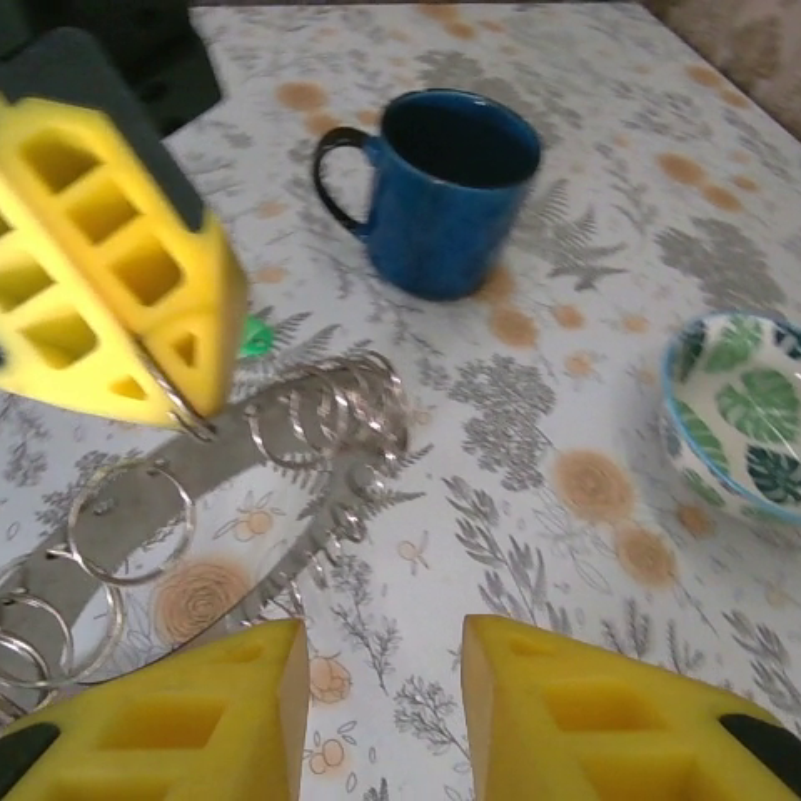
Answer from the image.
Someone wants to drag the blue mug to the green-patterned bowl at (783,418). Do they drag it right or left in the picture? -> right
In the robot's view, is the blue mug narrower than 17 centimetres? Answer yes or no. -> yes
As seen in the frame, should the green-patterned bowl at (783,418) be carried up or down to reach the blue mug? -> up
